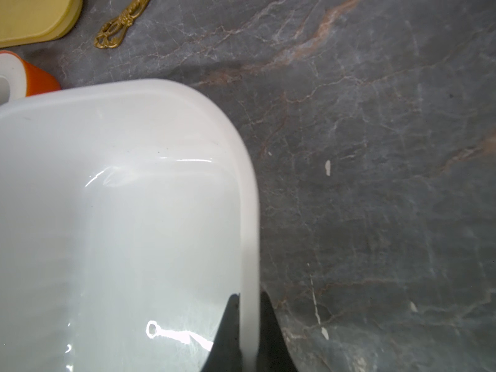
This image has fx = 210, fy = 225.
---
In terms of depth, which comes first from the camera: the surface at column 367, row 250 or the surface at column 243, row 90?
surface at column 367, row 250
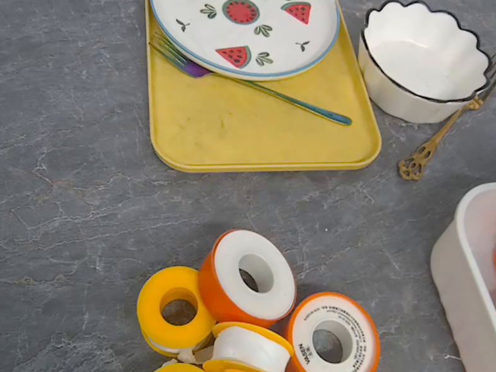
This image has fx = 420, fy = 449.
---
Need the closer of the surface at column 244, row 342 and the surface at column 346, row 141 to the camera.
surface at column 244, row 342
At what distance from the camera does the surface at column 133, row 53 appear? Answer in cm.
45.6
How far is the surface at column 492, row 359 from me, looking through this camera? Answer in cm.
27.9
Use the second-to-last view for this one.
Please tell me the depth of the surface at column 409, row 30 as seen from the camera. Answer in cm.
12.4
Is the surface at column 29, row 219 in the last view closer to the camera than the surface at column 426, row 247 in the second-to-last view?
no
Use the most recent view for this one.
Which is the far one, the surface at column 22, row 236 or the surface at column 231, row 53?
surface at column 231, row 53
